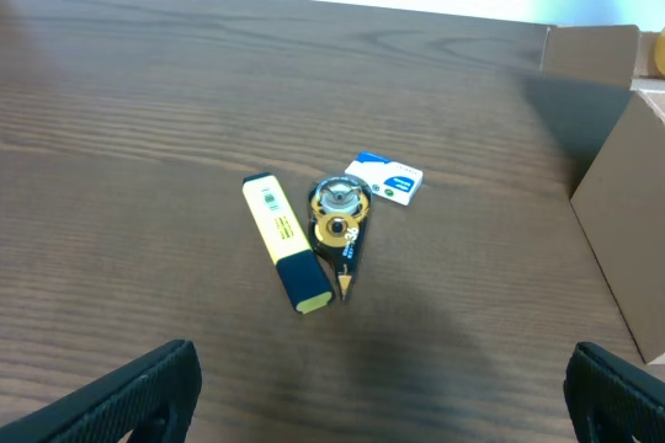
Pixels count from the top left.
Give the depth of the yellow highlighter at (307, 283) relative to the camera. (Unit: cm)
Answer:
23.6
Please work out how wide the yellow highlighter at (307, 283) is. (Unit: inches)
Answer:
0.9
